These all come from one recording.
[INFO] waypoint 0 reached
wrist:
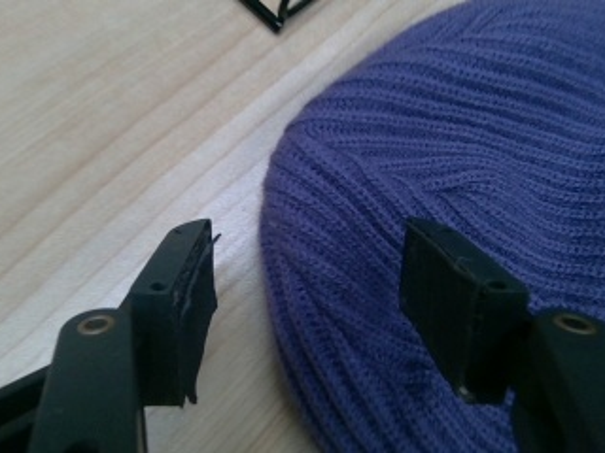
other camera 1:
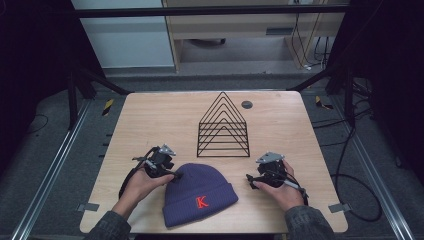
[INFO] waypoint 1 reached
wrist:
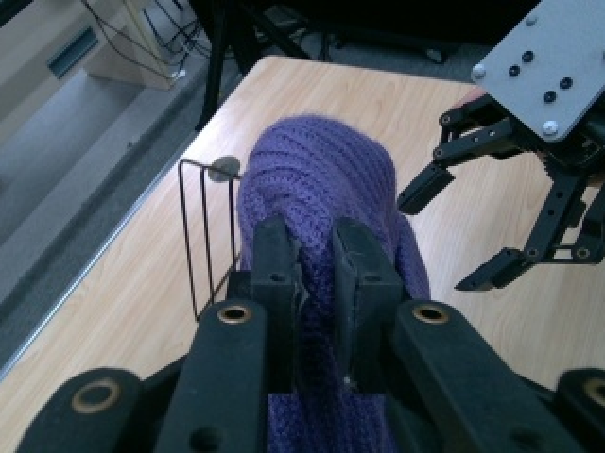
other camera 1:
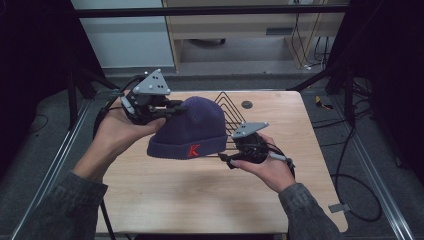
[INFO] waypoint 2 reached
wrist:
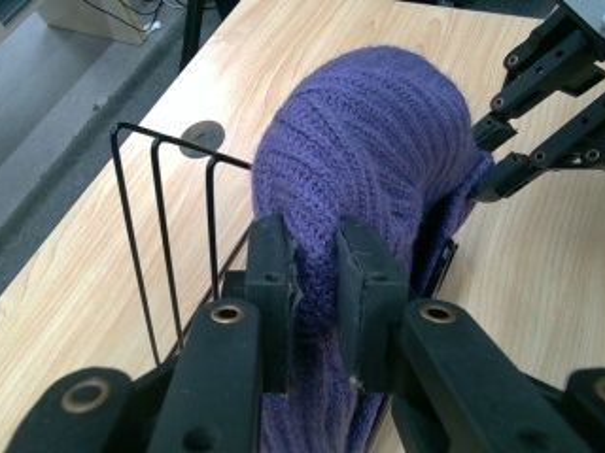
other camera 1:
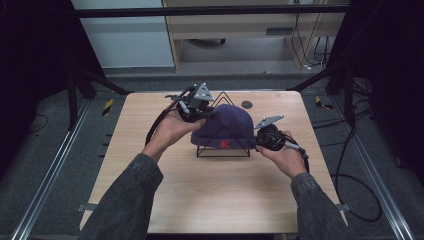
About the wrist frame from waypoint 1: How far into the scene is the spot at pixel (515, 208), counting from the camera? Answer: around 0.469 metres
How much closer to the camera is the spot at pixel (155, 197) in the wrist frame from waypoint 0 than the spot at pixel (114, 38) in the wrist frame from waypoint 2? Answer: 1.370 metres
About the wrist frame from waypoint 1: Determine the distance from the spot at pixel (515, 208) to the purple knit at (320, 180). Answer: around 0.419 metres
